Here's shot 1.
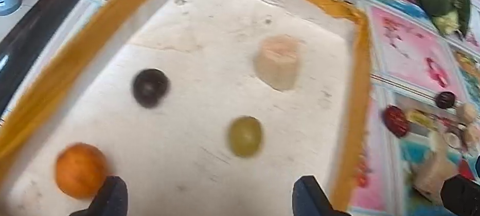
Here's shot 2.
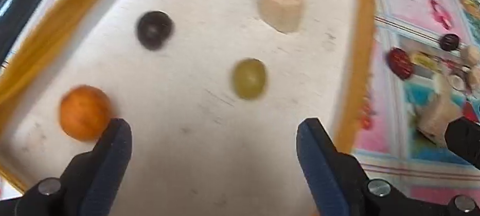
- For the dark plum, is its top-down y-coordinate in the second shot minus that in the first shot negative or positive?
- negative
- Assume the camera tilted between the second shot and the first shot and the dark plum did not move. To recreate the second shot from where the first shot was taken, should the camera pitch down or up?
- down
